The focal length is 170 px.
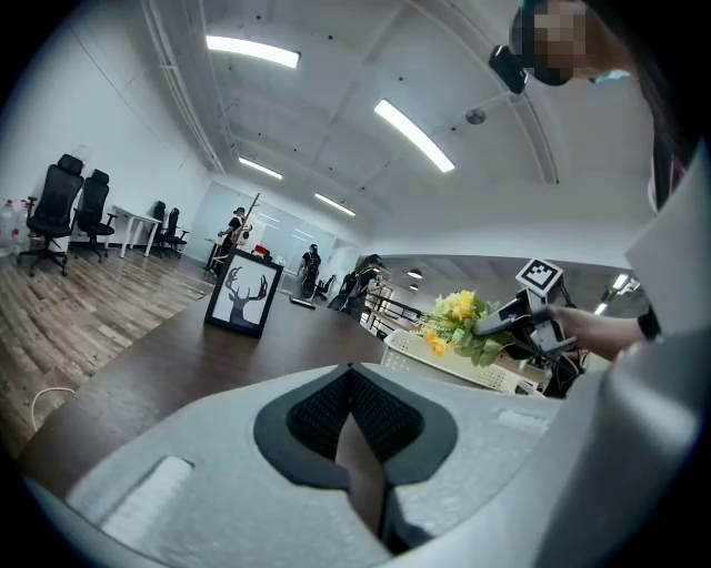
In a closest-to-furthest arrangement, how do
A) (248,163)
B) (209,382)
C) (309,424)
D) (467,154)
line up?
1. (309,424)
2. (209,382)
3. (467,154)
4. (248,163)

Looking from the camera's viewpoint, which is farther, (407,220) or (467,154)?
(407,220)

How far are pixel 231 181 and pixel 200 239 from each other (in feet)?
6.279

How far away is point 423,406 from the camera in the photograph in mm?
55

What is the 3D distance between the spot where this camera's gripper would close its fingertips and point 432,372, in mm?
199

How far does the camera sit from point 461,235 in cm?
273.3

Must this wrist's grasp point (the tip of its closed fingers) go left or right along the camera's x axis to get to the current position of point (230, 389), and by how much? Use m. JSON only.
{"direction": "left", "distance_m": 0.193}

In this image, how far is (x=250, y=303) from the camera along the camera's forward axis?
0.402 m

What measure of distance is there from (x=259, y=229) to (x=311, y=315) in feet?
14.952

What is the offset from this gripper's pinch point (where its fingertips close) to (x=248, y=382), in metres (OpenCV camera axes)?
(-0.183, 0.118, 0.124)

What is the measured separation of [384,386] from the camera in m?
0.073

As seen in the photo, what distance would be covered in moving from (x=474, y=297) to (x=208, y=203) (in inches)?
235.29

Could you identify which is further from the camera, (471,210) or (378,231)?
(378,231)

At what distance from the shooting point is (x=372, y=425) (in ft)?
0.235

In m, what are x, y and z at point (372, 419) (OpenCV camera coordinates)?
(0.011, 0.072, 0.072)

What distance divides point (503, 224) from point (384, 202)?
10.432 ft

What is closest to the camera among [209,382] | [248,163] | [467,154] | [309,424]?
[309,424]

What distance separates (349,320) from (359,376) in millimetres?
1033

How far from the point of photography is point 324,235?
513.9 cm

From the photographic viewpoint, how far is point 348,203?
203.86 inches

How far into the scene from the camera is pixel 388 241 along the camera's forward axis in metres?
4.665

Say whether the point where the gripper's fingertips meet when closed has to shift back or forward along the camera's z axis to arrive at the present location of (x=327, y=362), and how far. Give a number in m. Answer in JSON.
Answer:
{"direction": "forward", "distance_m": 0.316}

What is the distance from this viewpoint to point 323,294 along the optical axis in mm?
5374

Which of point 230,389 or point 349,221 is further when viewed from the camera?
point 349,221

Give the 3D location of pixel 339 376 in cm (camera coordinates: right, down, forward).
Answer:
(-0.7, 5.4, 8.7)

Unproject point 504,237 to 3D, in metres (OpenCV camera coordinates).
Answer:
(2.370, -0.675, 2.027)

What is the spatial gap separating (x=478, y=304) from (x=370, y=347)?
0.483 meters
